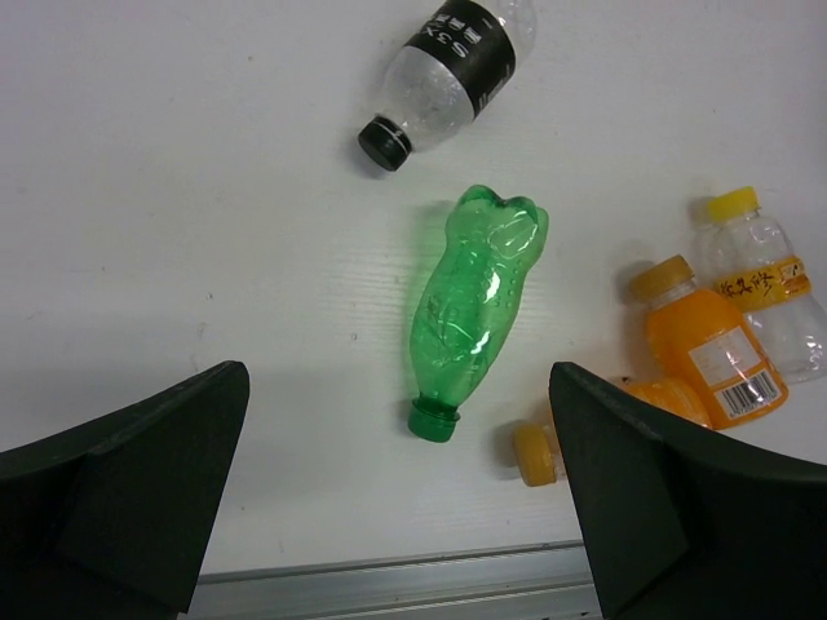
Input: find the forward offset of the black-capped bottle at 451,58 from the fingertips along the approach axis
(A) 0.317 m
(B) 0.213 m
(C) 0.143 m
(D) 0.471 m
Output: (B) 0.213 m
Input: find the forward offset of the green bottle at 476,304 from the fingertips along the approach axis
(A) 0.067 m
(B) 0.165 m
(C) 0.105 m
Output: (C) 0.105 m
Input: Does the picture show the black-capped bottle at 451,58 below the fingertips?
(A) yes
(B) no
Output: (B) no
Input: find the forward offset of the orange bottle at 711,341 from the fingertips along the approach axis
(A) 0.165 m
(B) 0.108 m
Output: (B) 0.108 m
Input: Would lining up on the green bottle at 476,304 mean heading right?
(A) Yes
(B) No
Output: (A) Yes
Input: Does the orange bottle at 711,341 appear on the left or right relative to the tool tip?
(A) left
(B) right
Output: (B) right
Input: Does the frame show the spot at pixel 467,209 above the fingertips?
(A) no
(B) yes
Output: (B) yes
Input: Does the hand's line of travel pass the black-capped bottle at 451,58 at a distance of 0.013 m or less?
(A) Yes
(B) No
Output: (B) No
